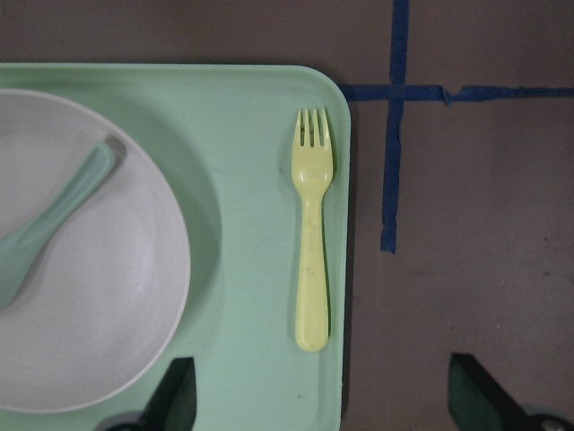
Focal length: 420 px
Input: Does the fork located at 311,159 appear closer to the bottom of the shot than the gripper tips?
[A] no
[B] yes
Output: A
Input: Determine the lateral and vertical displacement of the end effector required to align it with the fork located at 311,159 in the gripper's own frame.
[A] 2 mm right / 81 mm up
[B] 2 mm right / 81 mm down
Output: A
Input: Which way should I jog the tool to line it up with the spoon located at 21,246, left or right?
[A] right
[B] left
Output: B
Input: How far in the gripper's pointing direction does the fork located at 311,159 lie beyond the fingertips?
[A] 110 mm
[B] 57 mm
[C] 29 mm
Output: A
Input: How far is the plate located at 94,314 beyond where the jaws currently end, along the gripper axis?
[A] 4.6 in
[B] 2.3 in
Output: A
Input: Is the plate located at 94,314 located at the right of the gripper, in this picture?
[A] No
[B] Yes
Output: A
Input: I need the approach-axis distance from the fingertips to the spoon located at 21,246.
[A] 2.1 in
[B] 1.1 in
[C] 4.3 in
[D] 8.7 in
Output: C
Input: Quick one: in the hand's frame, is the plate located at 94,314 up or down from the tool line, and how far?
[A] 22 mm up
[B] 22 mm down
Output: B
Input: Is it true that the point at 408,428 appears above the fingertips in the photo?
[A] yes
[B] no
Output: B
